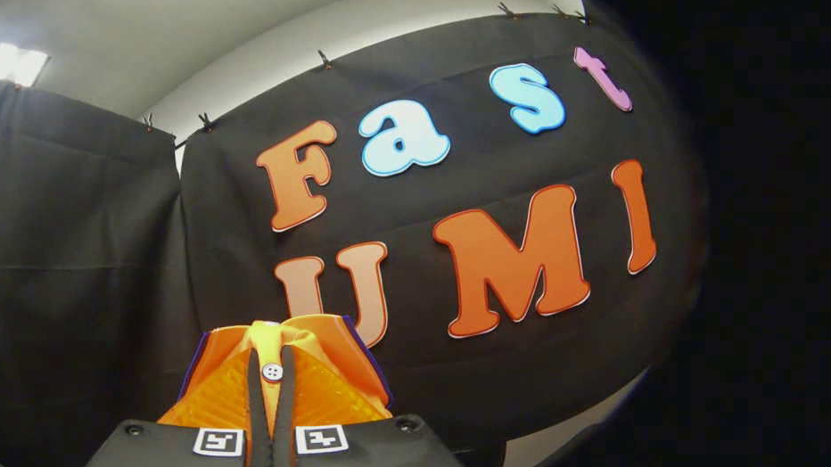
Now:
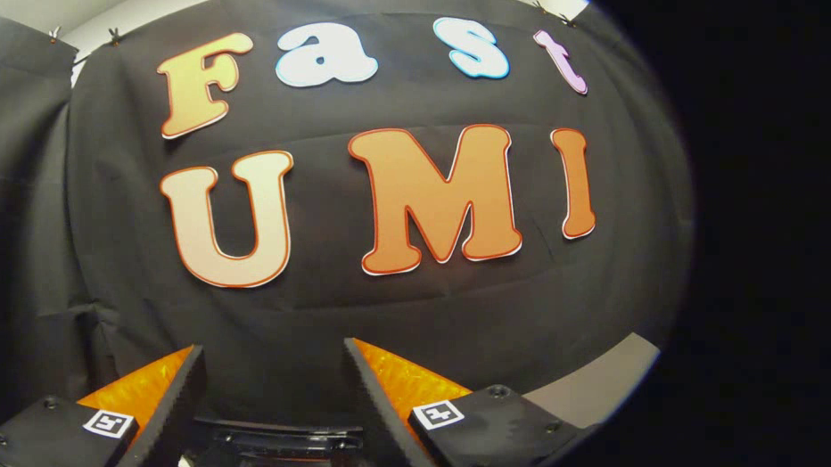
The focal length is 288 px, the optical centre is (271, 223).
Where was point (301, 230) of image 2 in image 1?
[396, 305]
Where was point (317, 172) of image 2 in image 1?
[408, 256]
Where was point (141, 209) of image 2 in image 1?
[258, 291]
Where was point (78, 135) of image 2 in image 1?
[197, 228]
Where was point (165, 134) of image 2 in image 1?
[274, 227]
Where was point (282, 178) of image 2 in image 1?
[378, 265]
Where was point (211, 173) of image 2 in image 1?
[318, 262]
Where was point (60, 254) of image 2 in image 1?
[192, 326]
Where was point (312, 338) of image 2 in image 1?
[401, 385]
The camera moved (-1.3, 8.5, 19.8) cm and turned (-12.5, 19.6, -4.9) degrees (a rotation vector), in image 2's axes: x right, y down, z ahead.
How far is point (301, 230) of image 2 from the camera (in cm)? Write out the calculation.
Match in image 1: (396, 305)
Lens distortion: too large to triangulate
Estimated depth ≈ 60.6 cm
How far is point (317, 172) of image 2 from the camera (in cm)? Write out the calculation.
Match in image 1: (408, 256)
Lens distortion: too large to triangulate
Estimated depth ≈ 59.7 cm
